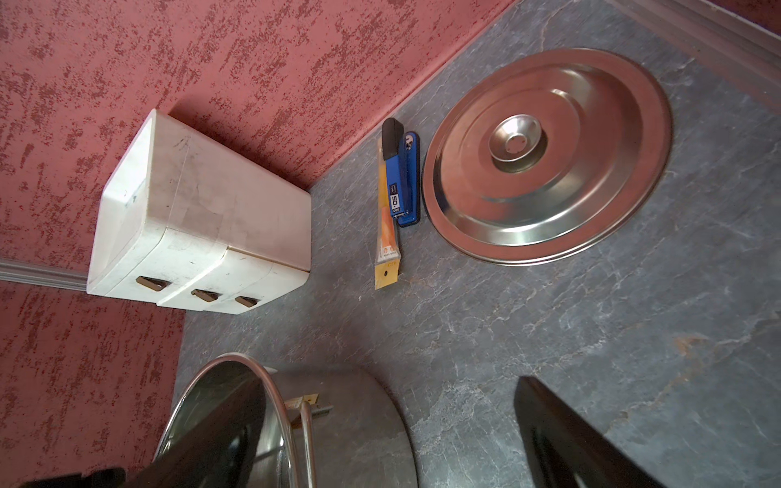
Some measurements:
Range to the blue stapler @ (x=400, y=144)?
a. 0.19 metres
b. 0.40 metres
b. 0.40 metres
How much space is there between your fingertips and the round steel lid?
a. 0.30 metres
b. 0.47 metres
a. 0.30 metres
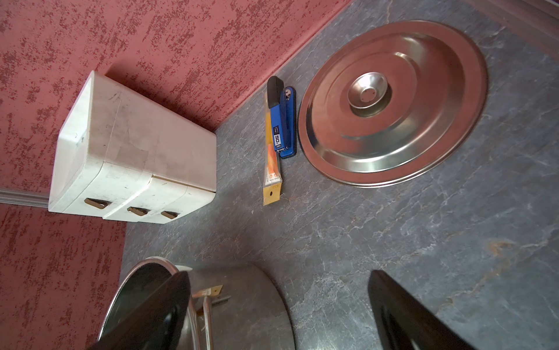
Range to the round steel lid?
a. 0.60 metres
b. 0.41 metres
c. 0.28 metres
c. 0.28 metres
